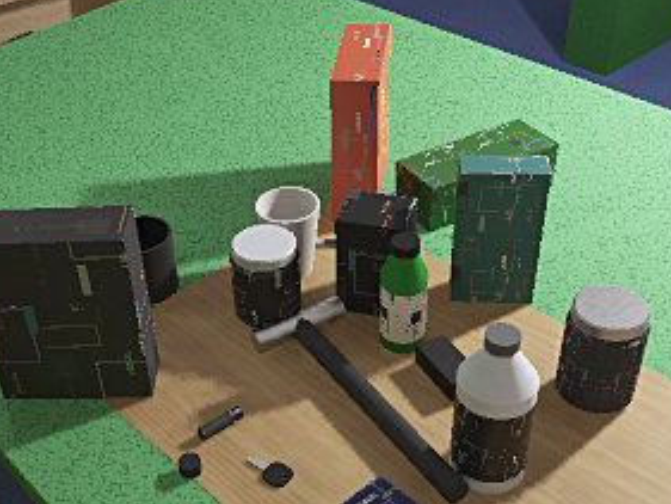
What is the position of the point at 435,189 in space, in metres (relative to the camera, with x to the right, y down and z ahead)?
(0.120, -0.075, 1.217)

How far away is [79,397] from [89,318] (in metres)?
0.115

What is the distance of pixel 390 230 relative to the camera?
1.045 meters

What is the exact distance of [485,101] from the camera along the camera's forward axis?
59.98 inches

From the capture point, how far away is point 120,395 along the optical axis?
1.013 meters

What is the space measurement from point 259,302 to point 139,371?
0.525ft

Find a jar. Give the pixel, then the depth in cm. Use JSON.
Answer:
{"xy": [602, 349], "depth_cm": 94.2}

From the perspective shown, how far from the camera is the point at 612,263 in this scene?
1.194 meters

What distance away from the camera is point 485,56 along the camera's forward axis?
164.7cm

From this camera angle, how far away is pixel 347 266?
1.090 meters

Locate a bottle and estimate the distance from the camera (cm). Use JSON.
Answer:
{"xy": [493, 412], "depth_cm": 85.2}

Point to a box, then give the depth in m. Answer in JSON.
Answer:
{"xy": [359, 111], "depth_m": 1.175}

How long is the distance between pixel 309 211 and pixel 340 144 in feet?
0.315

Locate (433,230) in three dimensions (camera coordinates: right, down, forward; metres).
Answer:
(0.121, -0.026, 1.253)

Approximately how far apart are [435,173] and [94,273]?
49.5cm

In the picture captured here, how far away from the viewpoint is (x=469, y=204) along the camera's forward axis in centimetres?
106.1

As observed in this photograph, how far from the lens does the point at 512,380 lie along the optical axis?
84.6 cm
